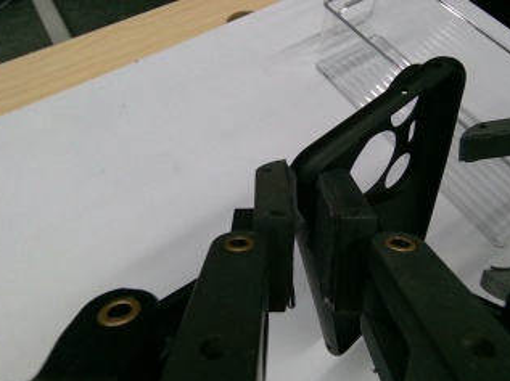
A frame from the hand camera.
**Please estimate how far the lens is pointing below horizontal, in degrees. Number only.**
62

